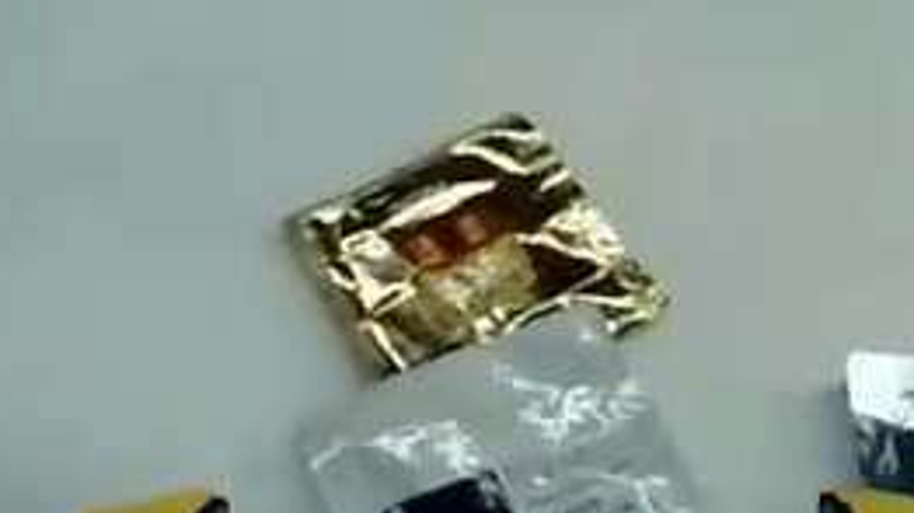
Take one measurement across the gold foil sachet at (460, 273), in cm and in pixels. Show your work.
Actual span ~ 6.1 cm
Edge pixels: (349, 327), (594, 210)
Span in pixels = sqrt((594 - 349)**2 + (327 - 210)**2) = 272 px
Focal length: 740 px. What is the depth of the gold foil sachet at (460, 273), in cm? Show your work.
Depth = focal length * actual span / span in pixels = 740 * 6.1 / 272 = 16.6 cm
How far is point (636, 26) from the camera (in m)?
0.210
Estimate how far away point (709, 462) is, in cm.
13.4
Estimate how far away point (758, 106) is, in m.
0.192
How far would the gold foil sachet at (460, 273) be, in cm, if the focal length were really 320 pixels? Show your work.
Depth = focal length * actual span / span in pixels = 320 * 6.1 / 272 = 7.2 cm
